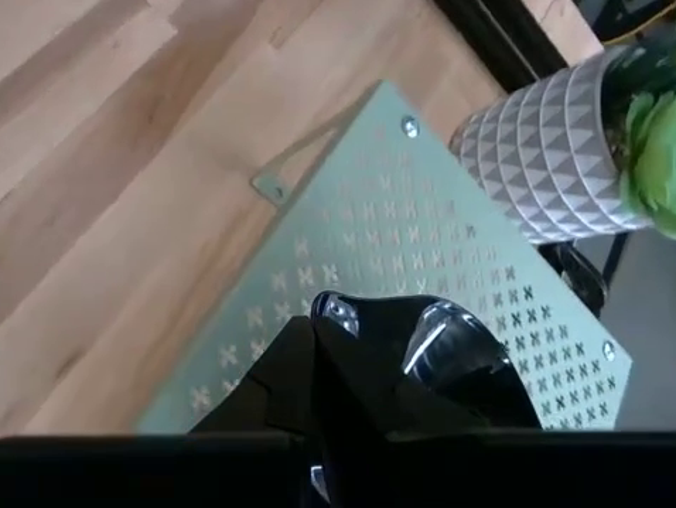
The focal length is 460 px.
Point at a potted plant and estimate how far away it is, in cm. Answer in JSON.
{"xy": [586, 153], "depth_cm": 29.6}
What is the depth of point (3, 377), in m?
0.238
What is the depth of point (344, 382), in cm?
7.3
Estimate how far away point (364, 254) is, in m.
0.182
